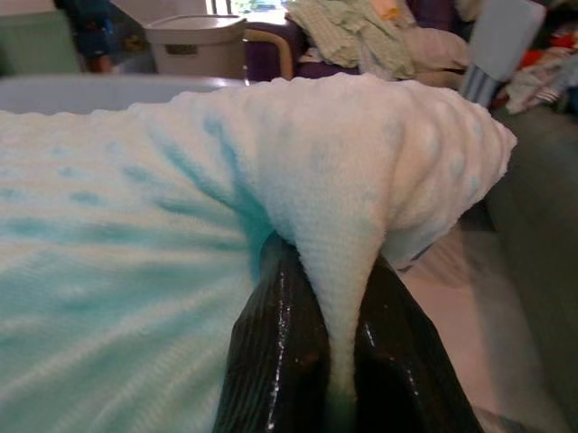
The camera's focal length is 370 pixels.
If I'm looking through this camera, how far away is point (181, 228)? ~10.4 cm
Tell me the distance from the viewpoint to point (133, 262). ~9.4 cm
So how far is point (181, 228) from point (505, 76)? ~113.9 cm
